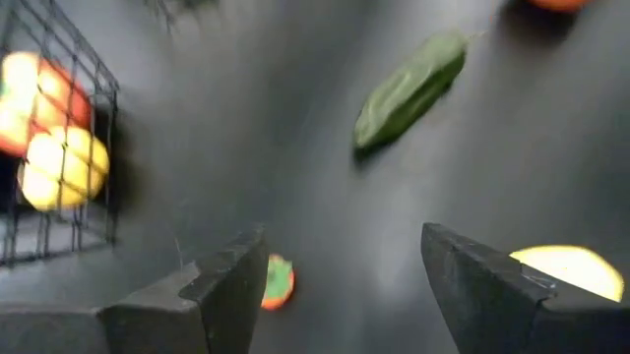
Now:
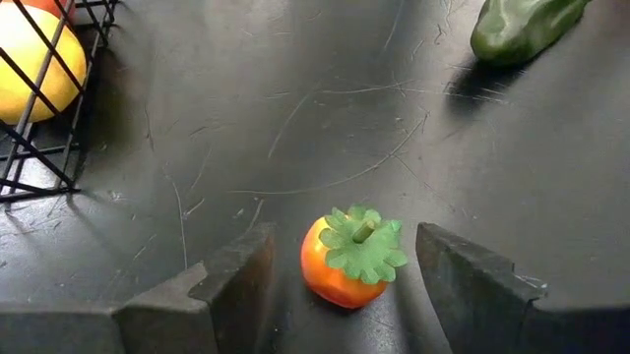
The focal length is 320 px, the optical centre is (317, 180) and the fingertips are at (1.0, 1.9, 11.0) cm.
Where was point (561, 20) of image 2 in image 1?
[421, 103]
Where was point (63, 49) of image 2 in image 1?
[94, 157]
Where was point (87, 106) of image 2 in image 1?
[112, 185]
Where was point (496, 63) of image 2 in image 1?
[369, 146]
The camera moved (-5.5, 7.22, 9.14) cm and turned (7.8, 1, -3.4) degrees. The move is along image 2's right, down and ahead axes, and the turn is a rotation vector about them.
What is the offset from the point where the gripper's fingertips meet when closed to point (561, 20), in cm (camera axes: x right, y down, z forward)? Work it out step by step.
Match in image 1: (421, 103)
Lens distortion: small
Corrected for the turn = (421, 103) rotated by (-7.8, -1, 3.4) degrees = (416, 154)
Shift in x = 416 − 561 = -145 px
Pixels from centre = 416 − 317 = 99 px
Depth = (focal length × move right − pixels from centre × move ahead) / shift = (320 × (-5.5) − 99 × 9.14) / (-145) = (-1760 − 904.86) / (-145) = -2664.86 / (-145) = 18.4 cm
Right of the camera ≈ 14.2 cm
Down from the camera ≈ -9.4 cm
From the fingertips = (right, down, depth) − fingertips = (14.2, -9.4, 18.4) − (1.0, 1.9, 11.0) = (13.2, -11.3, 7.4) cm
Between the fingers? no
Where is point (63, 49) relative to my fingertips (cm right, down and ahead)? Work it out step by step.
Match in image 1: (94, 157)
Lens distortion: small
Corrected for the turn = (94, 157) rotated by (-7.8, -1, 3.4) degrees = (87, 187)
Shift in y = 187 − 49 = 138 px
Pixels from centre = 187 − 180 = 7 px
Depth = (focal length × move down − pixels from centre × move ahead) / shift = (320 × 7.22 − 7 × 9.14) / 138 = (2310.4 − 63.98) / 138 = 2246.42 / 138 = 16.3 cm
Right of the camera ≈ -13.2 cm
Down from the camera ≈ -6.8 cm
From the fingertips = (right, down, depth) − fingertips = (-13.2, -6.8, 16.3) − (1.0, 1.9, 11.0) = (-14.2, -8.7, 5.3) cm
Between the fingers? no
